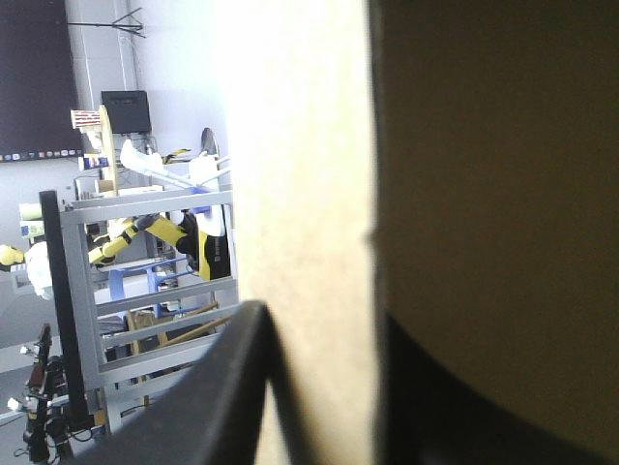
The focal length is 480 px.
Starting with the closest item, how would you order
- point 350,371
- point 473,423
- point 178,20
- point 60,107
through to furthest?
point 473,423 < point 350,371 < point 178,20 < point 60,107

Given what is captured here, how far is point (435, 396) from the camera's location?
7.4 cm

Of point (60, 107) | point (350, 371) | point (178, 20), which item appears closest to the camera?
point (350, 371)

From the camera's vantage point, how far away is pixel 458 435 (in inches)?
2.47

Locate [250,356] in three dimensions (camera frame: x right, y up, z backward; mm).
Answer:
(-10, -28, -91)

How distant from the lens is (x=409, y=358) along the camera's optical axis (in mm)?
86

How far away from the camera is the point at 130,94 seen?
3.946 meters

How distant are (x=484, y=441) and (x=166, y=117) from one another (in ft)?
12.906

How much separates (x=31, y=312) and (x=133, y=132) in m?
1.702

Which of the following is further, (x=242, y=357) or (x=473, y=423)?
(x=242, y=357)

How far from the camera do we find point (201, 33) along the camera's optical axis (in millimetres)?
3027

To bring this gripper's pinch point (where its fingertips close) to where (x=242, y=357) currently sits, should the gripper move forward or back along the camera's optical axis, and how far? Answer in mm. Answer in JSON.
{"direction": "back", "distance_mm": 32}

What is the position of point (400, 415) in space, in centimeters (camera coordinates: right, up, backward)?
(1.4, -3.1, -7.3)

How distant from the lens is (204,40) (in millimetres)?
3004

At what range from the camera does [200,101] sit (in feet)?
10.489

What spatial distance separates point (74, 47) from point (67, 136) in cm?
71.1

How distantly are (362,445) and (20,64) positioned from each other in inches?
174.22

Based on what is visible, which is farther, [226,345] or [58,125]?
[58,125]

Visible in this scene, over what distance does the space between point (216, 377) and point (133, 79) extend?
442.6 cm

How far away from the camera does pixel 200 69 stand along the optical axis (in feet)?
10.253

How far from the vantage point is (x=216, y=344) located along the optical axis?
9.3 centimetres

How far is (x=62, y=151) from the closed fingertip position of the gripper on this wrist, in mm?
4318

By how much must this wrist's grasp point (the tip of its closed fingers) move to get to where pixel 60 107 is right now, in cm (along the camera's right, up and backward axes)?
(-197.4, 84.9, -376.5)

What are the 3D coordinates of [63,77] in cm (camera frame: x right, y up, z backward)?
(-194.5, 105.7, -387.9)

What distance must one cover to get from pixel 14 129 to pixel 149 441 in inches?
171.97

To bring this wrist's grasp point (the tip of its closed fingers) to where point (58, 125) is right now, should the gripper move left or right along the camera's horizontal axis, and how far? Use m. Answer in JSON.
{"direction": "left", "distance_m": 1.993}

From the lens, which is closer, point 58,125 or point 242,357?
point 242,357
